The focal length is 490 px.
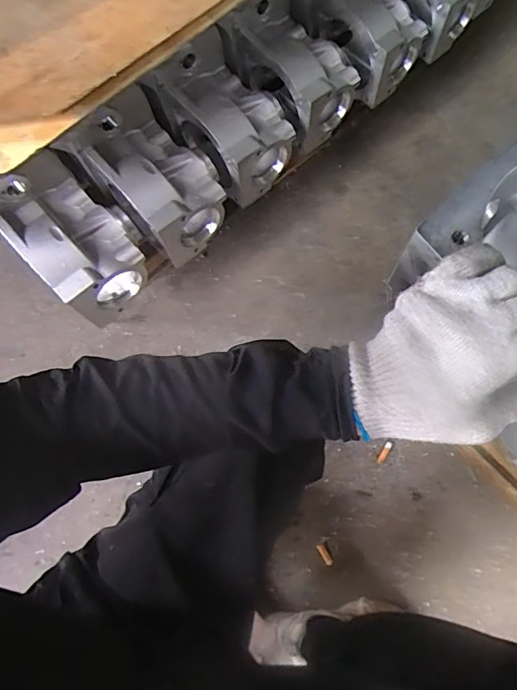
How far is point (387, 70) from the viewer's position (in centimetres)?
81.5

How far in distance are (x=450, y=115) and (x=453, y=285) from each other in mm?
989

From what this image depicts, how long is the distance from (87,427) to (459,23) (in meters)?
0.977

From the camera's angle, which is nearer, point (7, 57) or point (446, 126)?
point (7, 57)

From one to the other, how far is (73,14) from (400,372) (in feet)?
1.910

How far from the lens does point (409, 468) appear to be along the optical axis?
0.902 metres

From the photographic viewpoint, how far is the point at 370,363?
0.311 metres

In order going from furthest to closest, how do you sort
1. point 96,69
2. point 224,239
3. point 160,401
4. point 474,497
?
point 224,239
point 474,497
point 96,69
point 160,401

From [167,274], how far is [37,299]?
0.262 metres

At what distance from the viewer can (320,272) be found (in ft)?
3.323

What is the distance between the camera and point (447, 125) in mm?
1077

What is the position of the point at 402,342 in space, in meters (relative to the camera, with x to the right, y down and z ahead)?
(0.092, -0.001, 0.300)

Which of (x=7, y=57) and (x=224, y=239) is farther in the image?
(x=224, y=239)

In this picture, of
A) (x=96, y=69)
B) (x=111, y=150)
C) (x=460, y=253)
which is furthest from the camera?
(x=111, y=150)

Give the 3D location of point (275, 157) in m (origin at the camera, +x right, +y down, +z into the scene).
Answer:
(0.033, -0.311, 0.808)

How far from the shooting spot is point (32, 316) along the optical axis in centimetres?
103.8

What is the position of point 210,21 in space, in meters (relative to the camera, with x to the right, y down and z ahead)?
(-0.054, -0.382, 0.580)

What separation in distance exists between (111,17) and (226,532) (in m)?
0.590

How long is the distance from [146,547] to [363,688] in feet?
0.825

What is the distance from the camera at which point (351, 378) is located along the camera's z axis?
0.309m

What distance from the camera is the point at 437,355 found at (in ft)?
0.915

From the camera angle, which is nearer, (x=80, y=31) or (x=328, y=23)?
(x=80, y=31)

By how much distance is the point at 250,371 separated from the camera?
32.4 cm
